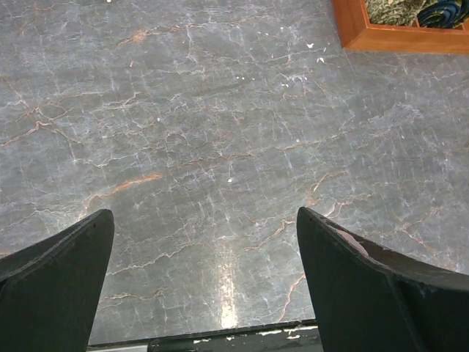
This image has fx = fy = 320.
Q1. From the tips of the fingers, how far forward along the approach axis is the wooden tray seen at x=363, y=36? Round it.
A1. Around 13 in.

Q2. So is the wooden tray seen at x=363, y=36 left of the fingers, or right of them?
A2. Right.

